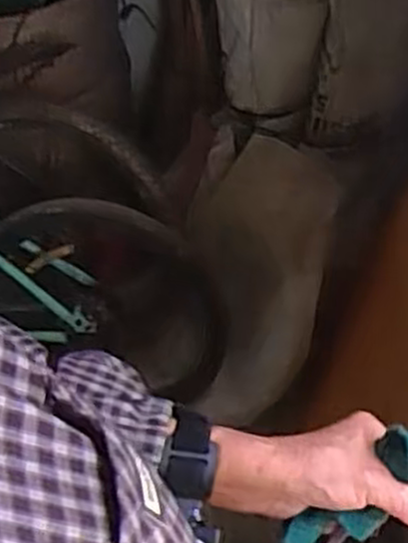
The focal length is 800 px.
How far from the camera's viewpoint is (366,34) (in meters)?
1.530

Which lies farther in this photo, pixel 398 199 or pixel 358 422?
pixel 398 199

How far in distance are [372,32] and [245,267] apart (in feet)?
1.720

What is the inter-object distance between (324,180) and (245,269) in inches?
9.95

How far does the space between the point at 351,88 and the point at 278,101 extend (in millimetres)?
208

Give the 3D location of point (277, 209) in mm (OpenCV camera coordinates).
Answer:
(164, -136, 1748)

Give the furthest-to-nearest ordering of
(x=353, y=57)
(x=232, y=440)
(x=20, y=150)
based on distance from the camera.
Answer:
(x=20, y=150) > (x=353, y=57) > (x=232, y=440)

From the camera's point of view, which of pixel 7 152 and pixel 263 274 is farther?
pixel 7 152

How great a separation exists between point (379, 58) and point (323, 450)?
1.229 metres

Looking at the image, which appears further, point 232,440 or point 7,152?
point 7,152

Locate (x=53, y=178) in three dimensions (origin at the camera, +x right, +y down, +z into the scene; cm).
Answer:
(-35.9, -22.3, 196.1)

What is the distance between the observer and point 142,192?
1.806 metres

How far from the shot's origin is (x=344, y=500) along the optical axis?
0.470 meters

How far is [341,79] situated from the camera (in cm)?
161.2

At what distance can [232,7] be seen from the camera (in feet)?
5.626

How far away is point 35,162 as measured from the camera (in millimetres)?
1940

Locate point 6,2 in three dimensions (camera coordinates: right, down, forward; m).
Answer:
(-0.411, -0.565, 1.726)

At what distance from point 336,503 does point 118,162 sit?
1393 mm

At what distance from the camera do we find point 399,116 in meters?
1.606

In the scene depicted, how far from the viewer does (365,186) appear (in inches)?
68.22

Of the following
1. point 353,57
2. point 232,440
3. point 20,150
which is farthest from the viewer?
point 20,150

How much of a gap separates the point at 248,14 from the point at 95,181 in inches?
20.31

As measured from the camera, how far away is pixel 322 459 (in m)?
0.472
